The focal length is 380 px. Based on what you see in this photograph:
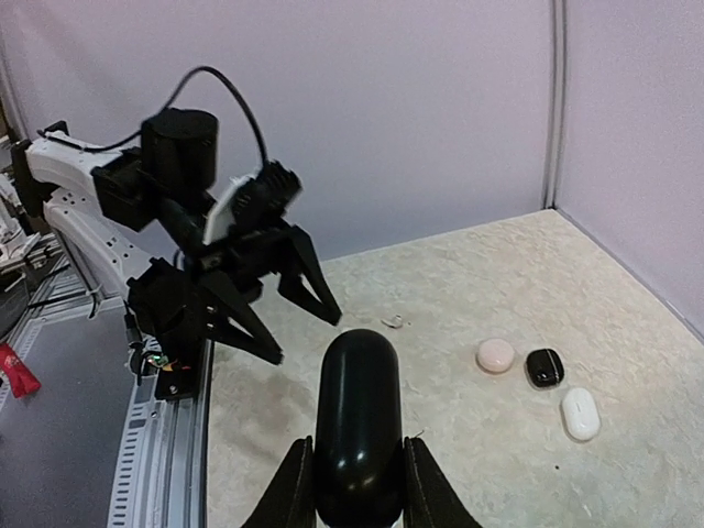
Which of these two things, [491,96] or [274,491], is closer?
[274,491]

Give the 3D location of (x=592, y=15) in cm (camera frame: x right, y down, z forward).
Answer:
(41.8, -43.2, 46.5)

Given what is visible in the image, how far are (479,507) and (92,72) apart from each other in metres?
0.807

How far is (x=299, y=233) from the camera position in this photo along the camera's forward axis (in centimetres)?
31.6

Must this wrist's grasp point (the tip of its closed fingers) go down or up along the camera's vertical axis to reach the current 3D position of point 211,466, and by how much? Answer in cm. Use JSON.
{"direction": "down", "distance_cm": 18.8}

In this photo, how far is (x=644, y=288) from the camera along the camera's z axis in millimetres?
496

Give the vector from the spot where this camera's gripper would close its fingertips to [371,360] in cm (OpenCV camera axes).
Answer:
(0.4, -2.6, 0.8)

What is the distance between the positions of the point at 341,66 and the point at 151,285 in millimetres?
439

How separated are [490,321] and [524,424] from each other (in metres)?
0.172

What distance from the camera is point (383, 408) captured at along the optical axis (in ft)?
0.298

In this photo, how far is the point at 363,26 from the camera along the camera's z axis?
1.707 feet

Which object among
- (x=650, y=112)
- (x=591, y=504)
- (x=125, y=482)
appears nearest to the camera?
(x=591, y=504)

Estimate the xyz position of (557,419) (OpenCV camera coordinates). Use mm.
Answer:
(235, 181, 365)

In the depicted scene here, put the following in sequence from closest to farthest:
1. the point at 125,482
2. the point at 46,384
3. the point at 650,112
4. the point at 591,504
the point at 591,504 < the point at 125,482 < the point at 650,112 < the point at 46,384

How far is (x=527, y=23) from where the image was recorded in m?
0.553

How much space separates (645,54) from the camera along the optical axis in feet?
1.295

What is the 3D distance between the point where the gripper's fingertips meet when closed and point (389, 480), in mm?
17

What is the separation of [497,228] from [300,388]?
1.586ft

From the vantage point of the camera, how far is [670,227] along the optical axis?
1.470 ft

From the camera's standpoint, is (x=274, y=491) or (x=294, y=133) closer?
(x=274, y=491)

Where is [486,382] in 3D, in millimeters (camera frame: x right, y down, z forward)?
(164, 148, 429)

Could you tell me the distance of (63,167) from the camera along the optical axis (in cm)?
34.3

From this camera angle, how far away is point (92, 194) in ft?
1.080

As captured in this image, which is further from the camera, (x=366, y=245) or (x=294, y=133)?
(x=366, y=245)

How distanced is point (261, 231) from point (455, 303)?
0.354 meters

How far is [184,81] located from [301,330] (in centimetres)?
43.3

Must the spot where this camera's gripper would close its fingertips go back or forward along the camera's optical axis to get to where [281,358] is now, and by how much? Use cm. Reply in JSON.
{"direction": "forward", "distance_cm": 16.6}
